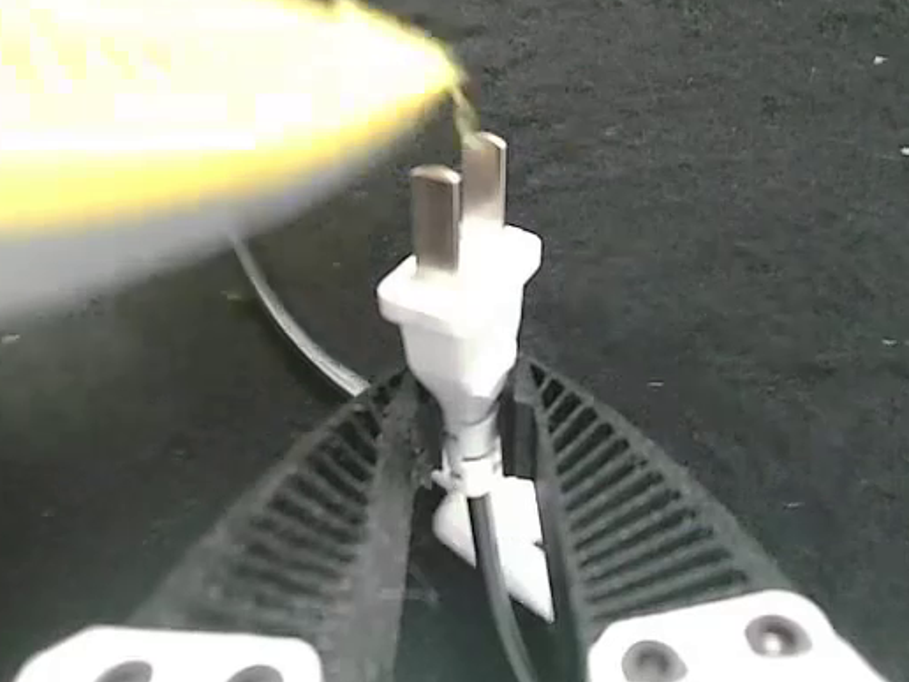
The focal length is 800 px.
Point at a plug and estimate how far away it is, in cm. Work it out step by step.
Pixel: (453, 295)
Opposite edges: (379, 296), (518, 321)
Apparent span = sqrt((518 - 379)**2 + (321 - 296)**2) = 141 px
True span ~ 2.0 cm
Distance = focal length * true span / apparent span = 800 * 2.0 / 141 = 11.3 cm
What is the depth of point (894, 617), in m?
0.163
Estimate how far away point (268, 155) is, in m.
0.057
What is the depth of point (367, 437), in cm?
10.8
